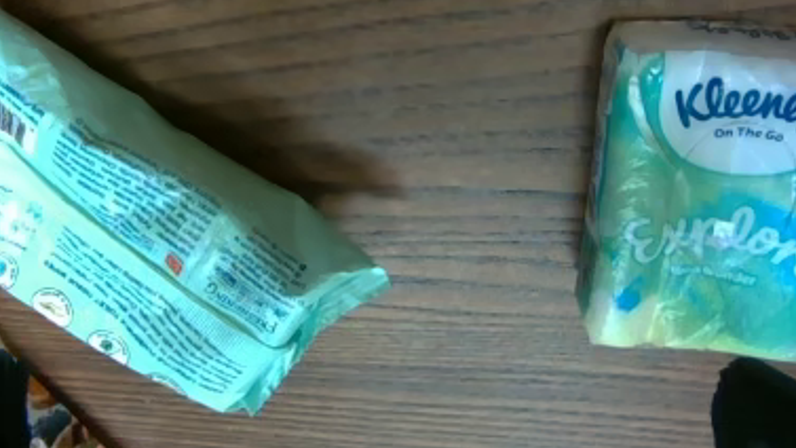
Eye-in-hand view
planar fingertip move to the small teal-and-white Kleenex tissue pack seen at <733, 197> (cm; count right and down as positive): 7.1, -0.2
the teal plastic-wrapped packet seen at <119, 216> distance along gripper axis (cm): 7.1
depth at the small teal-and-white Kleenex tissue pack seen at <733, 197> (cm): 14.0
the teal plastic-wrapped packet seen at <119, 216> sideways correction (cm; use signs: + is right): -6.6
